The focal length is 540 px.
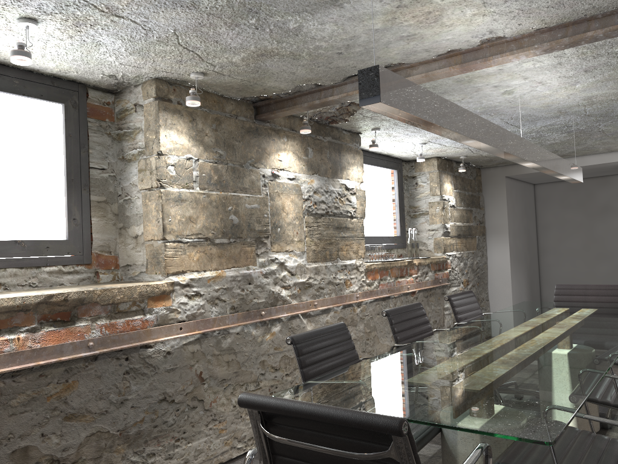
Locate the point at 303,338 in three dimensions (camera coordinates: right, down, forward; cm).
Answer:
(-3, 47, 235)

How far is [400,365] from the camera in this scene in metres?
2.22

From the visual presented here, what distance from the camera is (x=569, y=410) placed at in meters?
1.54

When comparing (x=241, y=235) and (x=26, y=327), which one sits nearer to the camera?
(x=26, y=327)

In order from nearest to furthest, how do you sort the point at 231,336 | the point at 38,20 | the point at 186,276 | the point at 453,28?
the point at 38,20
the point at 453,28
the point at 186,276
the point at 231,336

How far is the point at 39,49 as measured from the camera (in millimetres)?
2398

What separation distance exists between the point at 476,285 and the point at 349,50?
454cm

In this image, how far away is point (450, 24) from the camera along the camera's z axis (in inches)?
91.4

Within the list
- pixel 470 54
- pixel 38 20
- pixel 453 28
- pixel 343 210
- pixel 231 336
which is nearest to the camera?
pixel 38 20

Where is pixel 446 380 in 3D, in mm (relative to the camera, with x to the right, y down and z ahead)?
(498, 537, 1942)

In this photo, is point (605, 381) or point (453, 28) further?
point (605, 381)

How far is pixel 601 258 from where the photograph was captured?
726cm

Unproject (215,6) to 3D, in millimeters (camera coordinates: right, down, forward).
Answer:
(-359, -866, 2059)

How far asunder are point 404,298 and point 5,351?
348 centimetres

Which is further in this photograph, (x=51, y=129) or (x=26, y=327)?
(x=51, y=129)

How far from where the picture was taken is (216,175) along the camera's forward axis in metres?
3.13

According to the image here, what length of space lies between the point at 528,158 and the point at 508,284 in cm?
415

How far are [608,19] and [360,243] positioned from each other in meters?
2.46

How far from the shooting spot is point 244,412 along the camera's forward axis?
10.5ft

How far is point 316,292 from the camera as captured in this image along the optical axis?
3838 mm

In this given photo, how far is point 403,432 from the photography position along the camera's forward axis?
1126 millimetres

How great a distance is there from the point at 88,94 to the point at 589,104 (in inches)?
132

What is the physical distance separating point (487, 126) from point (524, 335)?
45.1 inches
